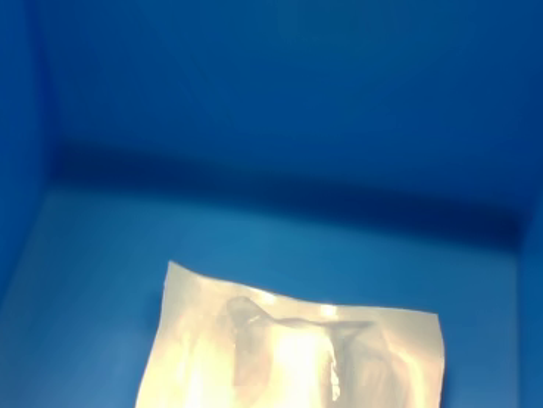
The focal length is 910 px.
> does the camera sit more than 100 millimeters from pixel (350, 276)
1: No
2: Yes
2
> Pixel (473, 21) and pixel (146, 106): which is further from the camera?
1: pixel (473, 21)
2: pixel (146, 106)
2
> What's the depth of pixel (240, 92) in this frame?
1: 236 millimeters
2: 118 millimeters
3: 944 millimeters
4: 473 millimeters
1
